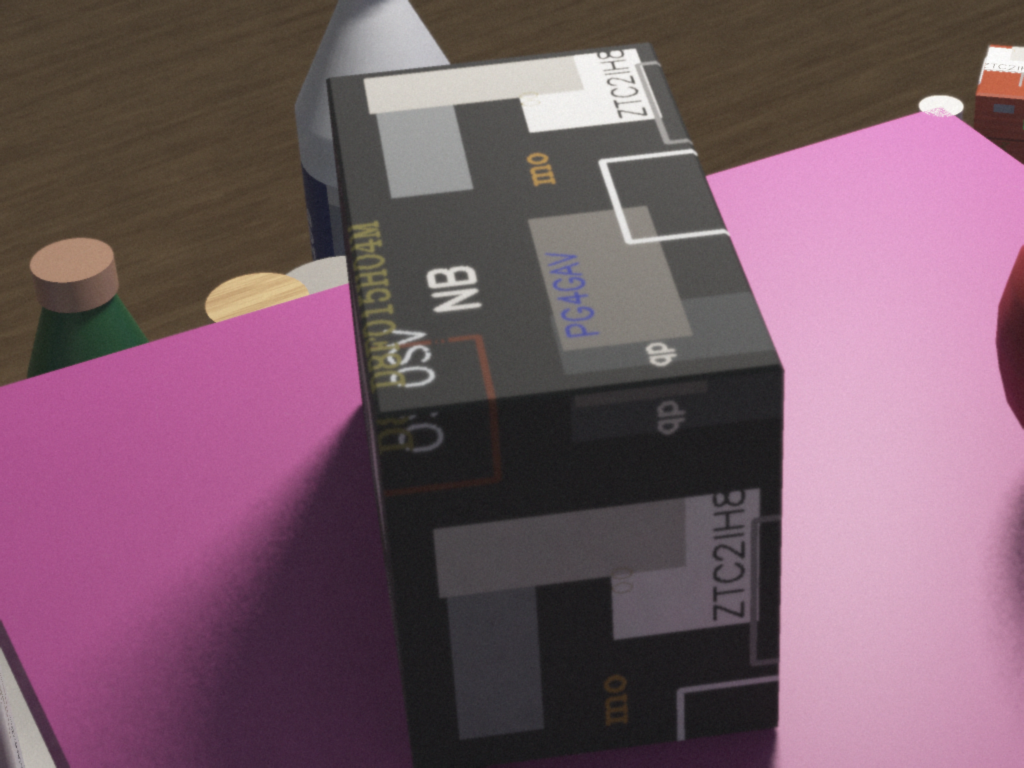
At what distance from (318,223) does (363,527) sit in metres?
0.49

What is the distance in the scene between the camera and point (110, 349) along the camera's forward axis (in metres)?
0.85

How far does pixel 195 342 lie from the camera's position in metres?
0.51

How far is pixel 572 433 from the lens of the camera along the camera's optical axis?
1.185 ft

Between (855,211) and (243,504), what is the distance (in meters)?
0.17

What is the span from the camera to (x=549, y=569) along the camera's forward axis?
376mm

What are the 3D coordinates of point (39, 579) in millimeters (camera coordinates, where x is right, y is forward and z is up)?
(-91, 448, -38)

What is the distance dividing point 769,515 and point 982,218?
184 millimetres

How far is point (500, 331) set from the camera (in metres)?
0.37

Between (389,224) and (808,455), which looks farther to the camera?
(808,455)

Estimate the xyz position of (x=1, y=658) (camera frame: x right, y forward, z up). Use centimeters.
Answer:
(-19.0, 86.6, -10.2)

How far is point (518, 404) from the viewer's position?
14.05 inches

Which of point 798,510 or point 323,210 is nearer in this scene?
point 798,510

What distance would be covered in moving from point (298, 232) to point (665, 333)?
216.8 cm

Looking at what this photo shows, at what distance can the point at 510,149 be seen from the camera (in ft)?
1.38

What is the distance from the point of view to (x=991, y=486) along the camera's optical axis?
17.95 inches

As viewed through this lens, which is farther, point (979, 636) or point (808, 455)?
point (808, 455)
